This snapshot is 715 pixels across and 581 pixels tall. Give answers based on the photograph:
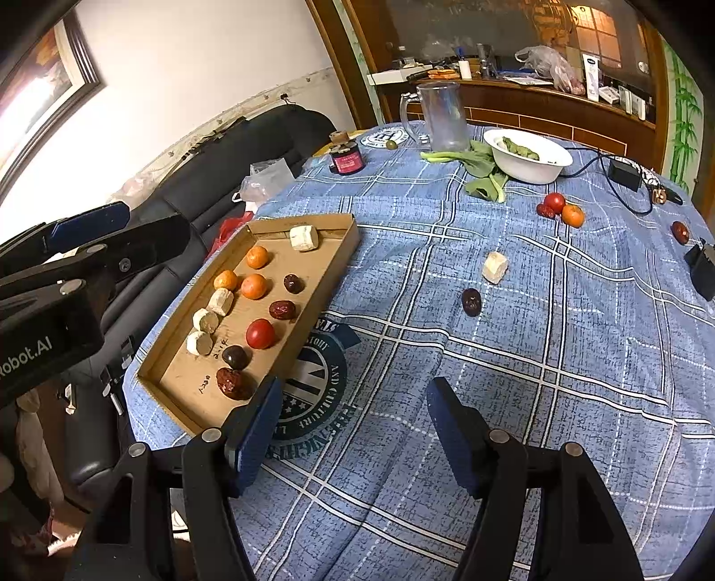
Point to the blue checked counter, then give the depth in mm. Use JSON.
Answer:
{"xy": [559, 358], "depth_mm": 184}

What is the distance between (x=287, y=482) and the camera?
191 millimetres

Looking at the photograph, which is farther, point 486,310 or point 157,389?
point 157,389

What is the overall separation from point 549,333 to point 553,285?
0.060 meters

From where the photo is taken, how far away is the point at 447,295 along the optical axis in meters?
0.256

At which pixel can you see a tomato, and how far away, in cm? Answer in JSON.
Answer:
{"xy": [261, 333], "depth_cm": 26.9}

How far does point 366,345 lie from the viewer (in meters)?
0.254

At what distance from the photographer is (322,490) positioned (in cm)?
17.9

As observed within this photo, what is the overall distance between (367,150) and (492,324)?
506mm

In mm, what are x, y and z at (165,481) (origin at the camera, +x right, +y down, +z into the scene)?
(-56, 51, 55)

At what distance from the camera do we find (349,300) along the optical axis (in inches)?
11.42

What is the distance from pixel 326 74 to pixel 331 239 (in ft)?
5.280

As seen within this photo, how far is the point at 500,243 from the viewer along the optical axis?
25.7 cm

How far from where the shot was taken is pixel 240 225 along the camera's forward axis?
802 mm

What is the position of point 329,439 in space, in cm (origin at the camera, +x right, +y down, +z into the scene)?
(-1.9, 10.8, 20.8)

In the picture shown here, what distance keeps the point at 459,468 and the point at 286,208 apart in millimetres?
463

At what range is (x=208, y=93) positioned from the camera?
3.019ft

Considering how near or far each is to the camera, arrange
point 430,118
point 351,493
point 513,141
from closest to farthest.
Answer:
point 351,493, point 513,141, point 430,118

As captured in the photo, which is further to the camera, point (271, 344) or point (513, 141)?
point (513, 141)

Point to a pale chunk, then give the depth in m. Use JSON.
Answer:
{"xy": [494, 267], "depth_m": 0.236}
